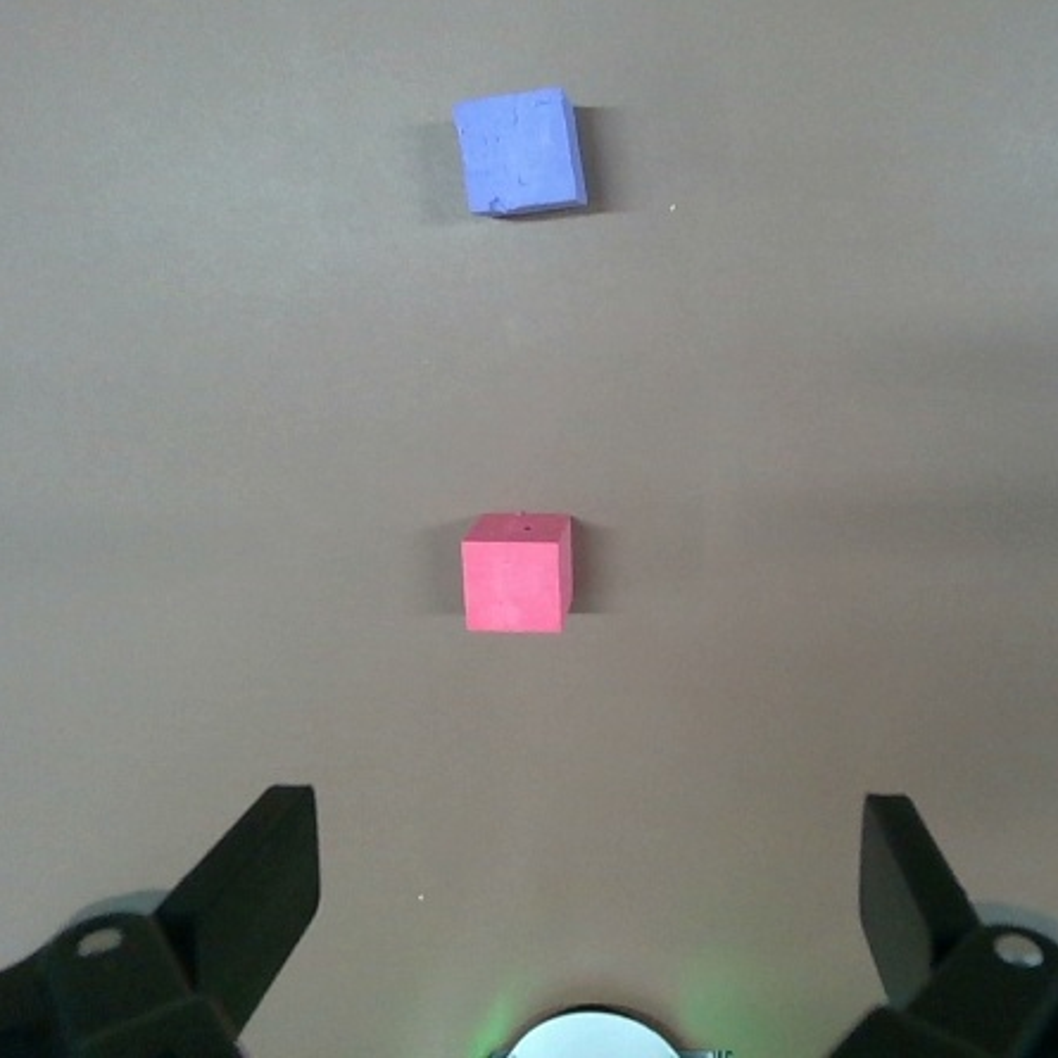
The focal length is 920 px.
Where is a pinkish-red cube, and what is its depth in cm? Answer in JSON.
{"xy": [521, 574], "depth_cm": 56.6}
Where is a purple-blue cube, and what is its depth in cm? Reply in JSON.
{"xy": [521, 153], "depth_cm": 50.2}
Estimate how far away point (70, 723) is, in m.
0.67
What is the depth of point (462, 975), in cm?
71.3
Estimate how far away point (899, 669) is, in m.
0.63
